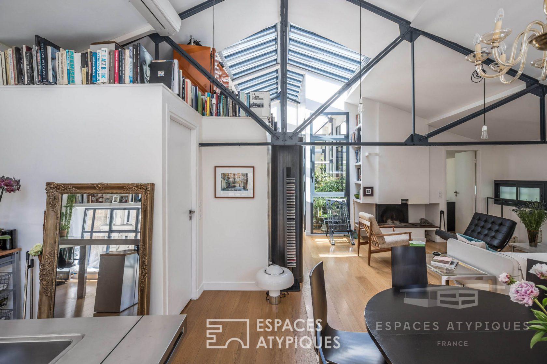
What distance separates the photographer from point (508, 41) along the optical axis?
8.75 ft

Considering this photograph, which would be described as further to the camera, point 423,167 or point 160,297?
point 423,167

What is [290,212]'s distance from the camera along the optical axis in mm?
3207

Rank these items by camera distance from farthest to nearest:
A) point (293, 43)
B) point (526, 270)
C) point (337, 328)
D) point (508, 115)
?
point (293, 43) → point (508, 115) → point (337, 328) → point (526, 270)

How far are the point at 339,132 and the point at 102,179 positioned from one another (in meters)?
5.40

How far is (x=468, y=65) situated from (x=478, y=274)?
103 inches

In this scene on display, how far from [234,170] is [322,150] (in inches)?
142

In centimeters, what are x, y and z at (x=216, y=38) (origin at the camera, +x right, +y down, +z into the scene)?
(-79, -199, 349)

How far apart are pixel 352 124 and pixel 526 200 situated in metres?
3.59

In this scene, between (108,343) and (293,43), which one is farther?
(293,43)

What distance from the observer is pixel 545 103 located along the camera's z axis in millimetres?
3324

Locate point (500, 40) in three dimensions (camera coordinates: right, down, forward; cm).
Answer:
(130, -81, 144)

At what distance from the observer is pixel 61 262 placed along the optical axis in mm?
1952

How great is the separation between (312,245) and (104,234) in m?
4.32

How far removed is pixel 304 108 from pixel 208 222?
4.29 metres

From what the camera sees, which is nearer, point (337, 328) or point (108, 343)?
point (108, 343)

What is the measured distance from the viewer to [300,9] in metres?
3.33

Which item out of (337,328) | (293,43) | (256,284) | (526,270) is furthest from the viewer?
(293,43)

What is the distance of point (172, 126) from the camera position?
7.98 ft

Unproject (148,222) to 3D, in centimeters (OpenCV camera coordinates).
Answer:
(-102, 33, 204)

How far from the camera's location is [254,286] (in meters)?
3.28

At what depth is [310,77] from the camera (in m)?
5.91

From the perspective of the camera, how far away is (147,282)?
2.04 metres
